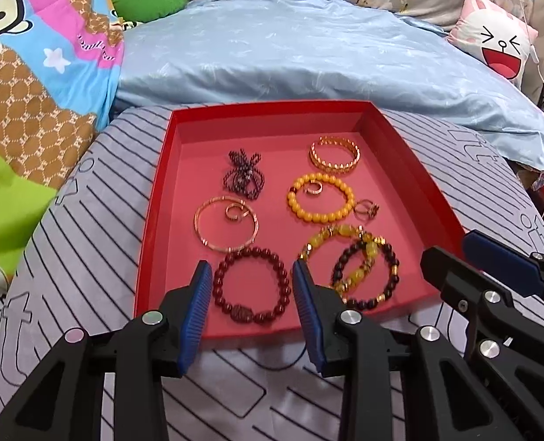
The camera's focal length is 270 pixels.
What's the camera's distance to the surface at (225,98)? about 40.8 centimetres
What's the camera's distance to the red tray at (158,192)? about 20.7 centimetres
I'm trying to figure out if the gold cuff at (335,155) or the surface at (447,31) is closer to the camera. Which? the gold cuff at (335,155)
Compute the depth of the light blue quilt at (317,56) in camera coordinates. about 42.7 centimetres
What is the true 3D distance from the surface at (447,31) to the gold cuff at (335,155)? about 113.4 centimetres
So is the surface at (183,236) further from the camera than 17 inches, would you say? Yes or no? no
